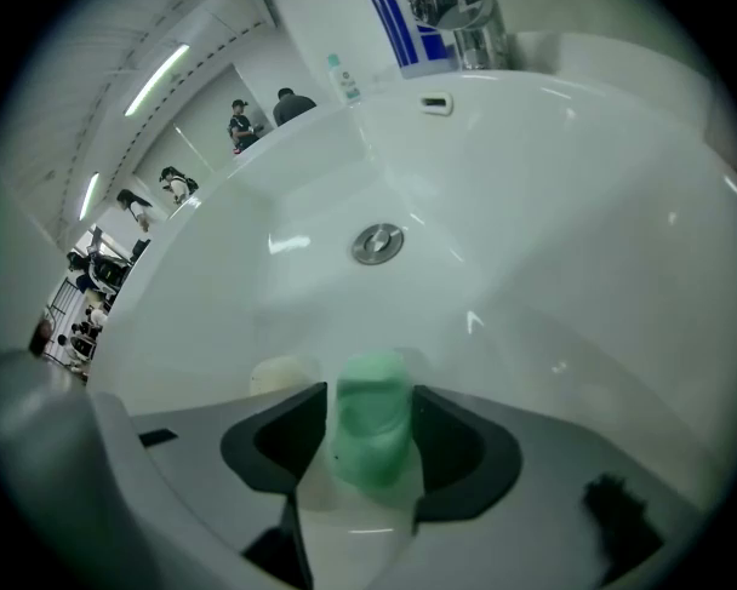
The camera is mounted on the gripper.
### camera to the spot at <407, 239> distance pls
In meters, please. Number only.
0.196

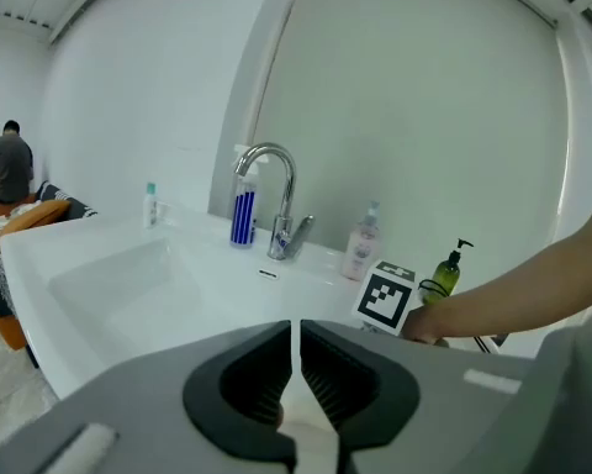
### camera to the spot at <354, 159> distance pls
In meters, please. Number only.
0.603

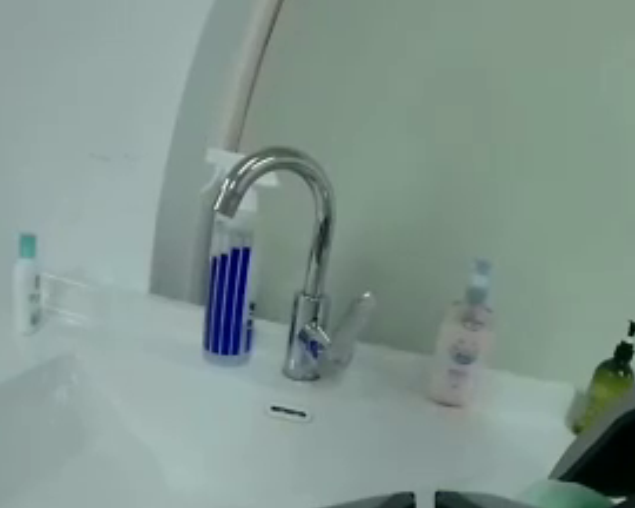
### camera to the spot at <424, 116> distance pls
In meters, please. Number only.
0.635

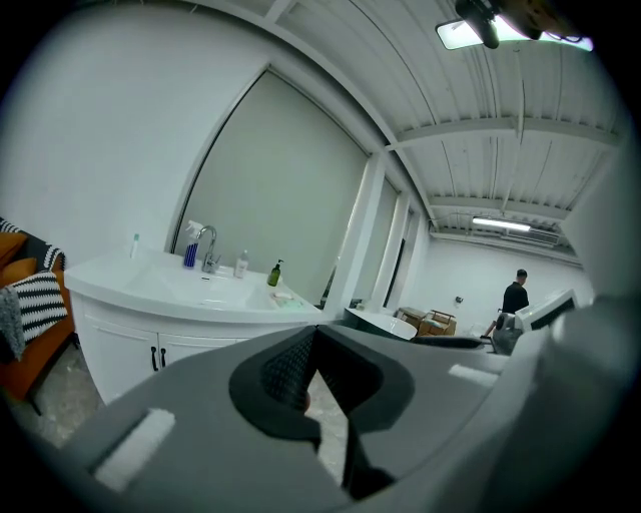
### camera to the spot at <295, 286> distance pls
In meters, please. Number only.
1.485

